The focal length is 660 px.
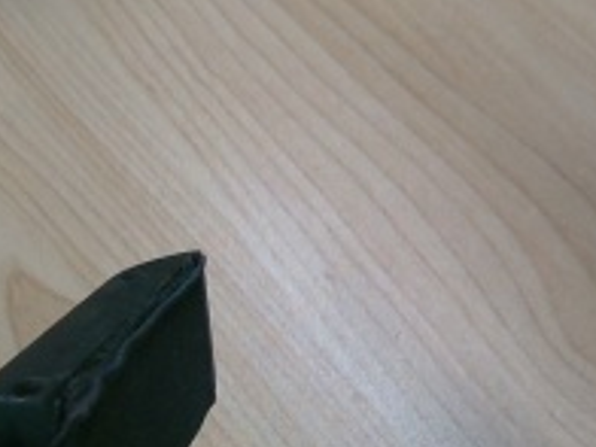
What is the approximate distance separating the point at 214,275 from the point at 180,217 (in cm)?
2.1

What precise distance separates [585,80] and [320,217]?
0.330 ft

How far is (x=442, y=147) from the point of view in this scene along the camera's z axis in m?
0.192

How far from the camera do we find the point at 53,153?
0.203 meters

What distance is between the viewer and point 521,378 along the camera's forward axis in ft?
0.490

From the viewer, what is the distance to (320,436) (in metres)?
0.148

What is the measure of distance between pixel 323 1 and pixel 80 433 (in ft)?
0.646

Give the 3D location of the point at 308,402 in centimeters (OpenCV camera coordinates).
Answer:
(0.3, 4.1, 15.3)

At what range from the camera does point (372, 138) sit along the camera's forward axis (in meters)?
0.196

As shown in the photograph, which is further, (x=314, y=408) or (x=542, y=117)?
(x=542, y=117)

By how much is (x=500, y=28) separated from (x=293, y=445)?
155 millimetres

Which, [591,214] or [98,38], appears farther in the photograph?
[98,38]

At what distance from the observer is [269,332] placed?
0.164 metres

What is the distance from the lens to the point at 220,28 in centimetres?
23.0

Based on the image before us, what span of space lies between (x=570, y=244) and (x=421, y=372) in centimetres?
5.5

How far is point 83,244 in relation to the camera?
0.183 meters

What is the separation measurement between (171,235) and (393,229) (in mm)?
58

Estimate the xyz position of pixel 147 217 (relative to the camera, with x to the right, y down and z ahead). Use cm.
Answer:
(-3.9, -0.1, 18.7)

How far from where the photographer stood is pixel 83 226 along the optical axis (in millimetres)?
187

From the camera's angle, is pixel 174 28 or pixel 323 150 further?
pixel 174 28

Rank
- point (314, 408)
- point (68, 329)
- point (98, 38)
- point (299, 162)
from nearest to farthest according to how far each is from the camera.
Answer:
1. point (68, 329)
2. point (314, 408)
3. point (299, 162)
4. point (98, 38)

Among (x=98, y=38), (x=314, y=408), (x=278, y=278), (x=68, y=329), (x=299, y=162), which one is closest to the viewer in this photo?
(x=68, y=329)

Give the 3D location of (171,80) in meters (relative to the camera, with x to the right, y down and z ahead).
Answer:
(-0.038, -0.044, 0.217)
